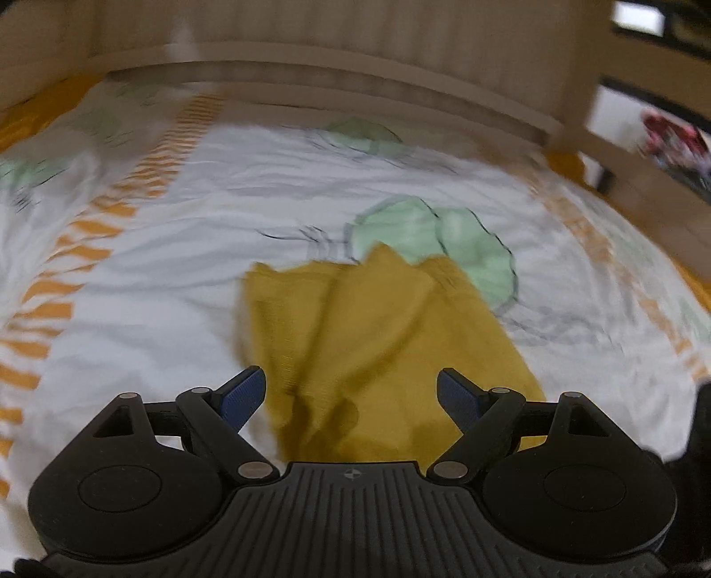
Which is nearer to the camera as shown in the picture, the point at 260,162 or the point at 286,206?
the point at 286,206

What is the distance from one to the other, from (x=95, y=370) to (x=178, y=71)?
0.995 metres

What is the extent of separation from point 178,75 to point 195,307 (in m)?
0.953

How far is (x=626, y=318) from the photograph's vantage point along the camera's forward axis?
34.8cm

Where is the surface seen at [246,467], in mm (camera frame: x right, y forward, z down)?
(-22, 60, 35)

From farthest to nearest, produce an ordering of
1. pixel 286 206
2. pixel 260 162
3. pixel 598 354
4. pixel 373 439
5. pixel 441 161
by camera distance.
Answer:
pixel 441 161, pixel 260 162, pixel 286 206, pixel 598 354, pixel 373 439

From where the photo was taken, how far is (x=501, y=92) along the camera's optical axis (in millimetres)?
958

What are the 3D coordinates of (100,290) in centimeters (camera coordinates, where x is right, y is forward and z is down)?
(-21.5, 22.2, -0.6)

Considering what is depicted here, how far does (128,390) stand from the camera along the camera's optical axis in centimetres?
16.7

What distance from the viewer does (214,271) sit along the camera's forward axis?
0.900ft

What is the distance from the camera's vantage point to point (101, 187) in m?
0.341

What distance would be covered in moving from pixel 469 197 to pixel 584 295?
0.258 metres

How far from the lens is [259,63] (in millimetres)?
790

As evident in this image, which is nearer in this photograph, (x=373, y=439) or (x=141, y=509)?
(x=141, y=509)

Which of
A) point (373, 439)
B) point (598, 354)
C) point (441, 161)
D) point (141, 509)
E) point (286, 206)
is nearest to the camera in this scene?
point (141, 509)

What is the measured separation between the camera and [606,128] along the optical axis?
0.909m

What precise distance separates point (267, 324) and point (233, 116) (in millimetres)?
663

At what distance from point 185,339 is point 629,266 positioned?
75.6cm

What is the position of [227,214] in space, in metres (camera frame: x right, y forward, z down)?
(-0.144, 0.354, -0.096)

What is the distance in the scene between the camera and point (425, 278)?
24.7 cm

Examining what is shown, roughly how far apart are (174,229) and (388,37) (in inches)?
37.43

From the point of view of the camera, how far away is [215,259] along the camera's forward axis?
0.290 meters

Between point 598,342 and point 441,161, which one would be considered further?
point 441,161
